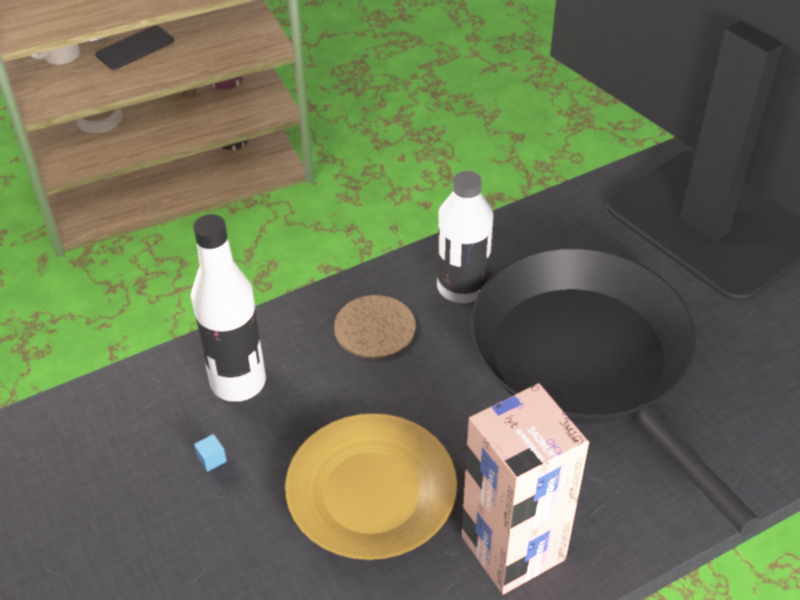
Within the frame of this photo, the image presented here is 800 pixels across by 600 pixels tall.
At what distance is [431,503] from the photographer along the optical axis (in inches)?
43.54

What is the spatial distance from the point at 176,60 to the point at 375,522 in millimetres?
1427

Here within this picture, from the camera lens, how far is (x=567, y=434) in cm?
93.7

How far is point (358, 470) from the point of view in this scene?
1.141 meters

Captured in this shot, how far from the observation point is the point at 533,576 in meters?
1.061

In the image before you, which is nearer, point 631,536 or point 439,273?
point 631,536

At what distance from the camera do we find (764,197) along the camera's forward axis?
55.03 inches

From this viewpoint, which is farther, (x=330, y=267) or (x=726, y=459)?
(x=330, y=267)

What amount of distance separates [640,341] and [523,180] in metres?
1.310

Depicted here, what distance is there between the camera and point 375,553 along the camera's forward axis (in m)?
1.062

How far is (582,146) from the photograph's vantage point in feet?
8.531

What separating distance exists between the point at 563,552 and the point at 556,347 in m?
0.262

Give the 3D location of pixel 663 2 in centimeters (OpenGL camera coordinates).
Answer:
(29.4, 33.2, -126.2)

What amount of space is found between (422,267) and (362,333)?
12.6 cm

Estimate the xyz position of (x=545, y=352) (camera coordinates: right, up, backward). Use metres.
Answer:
(0.160, -0.058, -1.242)

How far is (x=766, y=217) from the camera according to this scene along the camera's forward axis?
4.507 feet

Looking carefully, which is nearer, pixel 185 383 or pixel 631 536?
pixel 631 536
